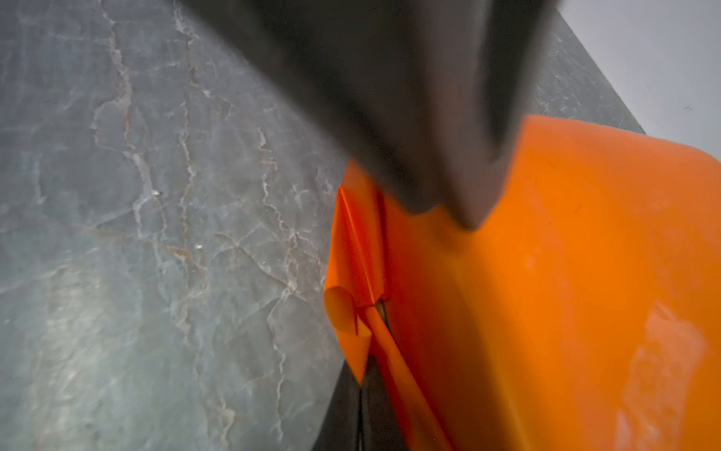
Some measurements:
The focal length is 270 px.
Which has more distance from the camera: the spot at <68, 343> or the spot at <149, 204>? The spot at <149, 204>
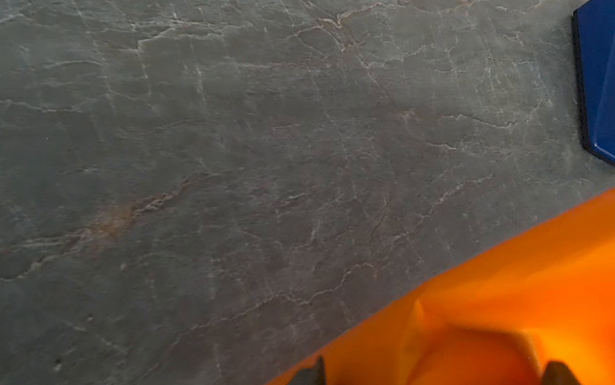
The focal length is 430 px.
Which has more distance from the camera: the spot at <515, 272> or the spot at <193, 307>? The spot at <193, 307>
